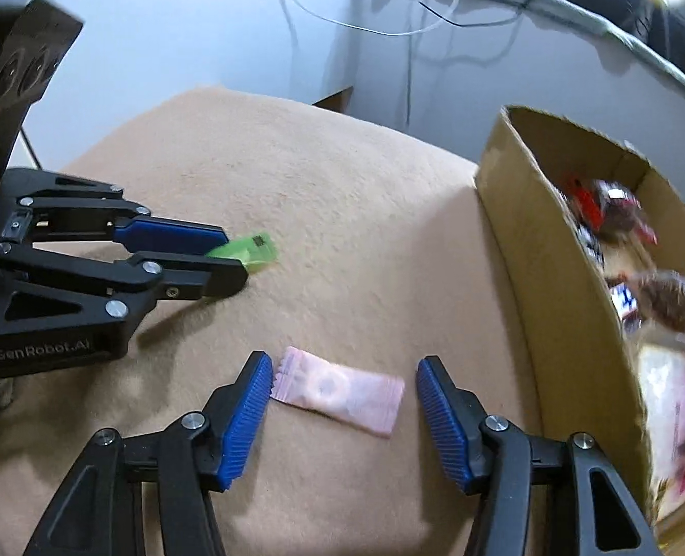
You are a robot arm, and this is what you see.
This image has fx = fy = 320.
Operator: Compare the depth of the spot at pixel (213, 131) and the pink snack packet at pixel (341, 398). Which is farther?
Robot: spot at pixel (213, 131)
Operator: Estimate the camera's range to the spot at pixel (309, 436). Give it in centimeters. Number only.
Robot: 11
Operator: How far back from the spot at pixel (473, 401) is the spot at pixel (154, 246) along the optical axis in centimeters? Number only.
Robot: 5
